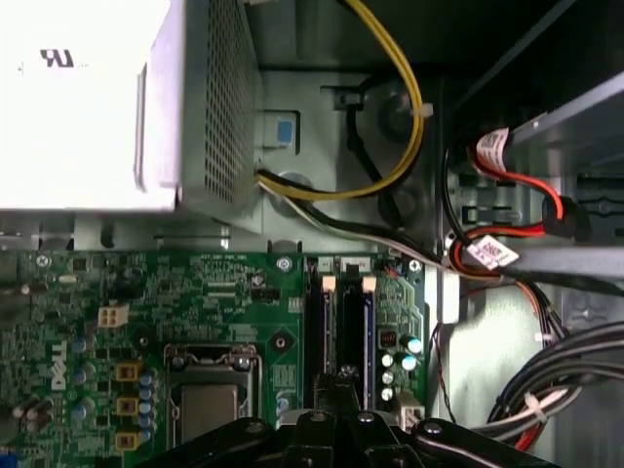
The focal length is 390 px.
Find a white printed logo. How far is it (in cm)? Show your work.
Pixel: (59, 350)
Edge pixels: (58, 390), (59, 344)
Span in the image = √((59 − 58)² + (390 − 344)²) = 46 px
Actual span ≈ 2.5 cm
Distance from the camera = focal length × actual span ÷ span in the image = 390 × 2.5 ÷ 46 = 21.2 cm
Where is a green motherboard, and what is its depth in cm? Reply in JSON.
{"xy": [135, 351], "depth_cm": 21.1}
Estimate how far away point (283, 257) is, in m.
0.213
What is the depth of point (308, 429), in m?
0.098
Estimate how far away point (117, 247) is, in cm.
21.7
